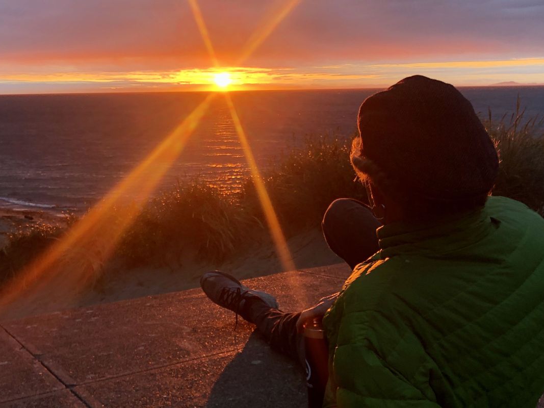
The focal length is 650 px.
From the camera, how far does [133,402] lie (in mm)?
2991

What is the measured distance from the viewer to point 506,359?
1.76 metres

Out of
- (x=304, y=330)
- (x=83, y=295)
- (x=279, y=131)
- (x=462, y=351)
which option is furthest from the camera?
(x=279, y=131)

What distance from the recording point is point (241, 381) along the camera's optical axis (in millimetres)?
3177

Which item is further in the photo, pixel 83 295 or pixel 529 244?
pixel 83 295

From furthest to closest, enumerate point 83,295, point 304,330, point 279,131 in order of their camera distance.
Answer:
1. point 279,131
2. point 83,295
3. point 304,330

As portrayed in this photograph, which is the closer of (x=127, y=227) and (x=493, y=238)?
(x=493, y=238)

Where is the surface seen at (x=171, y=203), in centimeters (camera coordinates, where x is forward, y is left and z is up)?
(841, 131, 0)

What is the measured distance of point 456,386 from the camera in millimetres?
1698

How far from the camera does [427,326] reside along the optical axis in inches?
64.9

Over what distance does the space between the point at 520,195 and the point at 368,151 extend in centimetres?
621

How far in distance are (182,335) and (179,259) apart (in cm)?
427

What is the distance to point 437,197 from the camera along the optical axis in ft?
5.61

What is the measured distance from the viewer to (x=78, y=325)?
4194 millimetres

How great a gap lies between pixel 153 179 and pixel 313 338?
75.7 ft

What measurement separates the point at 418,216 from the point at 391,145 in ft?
0.69

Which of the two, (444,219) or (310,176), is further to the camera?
(310,176)

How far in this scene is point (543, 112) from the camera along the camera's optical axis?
60173 mm

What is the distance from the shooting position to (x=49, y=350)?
3.70 metres

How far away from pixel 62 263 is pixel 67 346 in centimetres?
492

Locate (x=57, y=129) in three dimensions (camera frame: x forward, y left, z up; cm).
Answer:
(7134, 2369, 821)

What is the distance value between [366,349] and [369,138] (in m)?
0.58

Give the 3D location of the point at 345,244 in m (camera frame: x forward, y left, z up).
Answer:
(2.95, -0.34, -0.18)
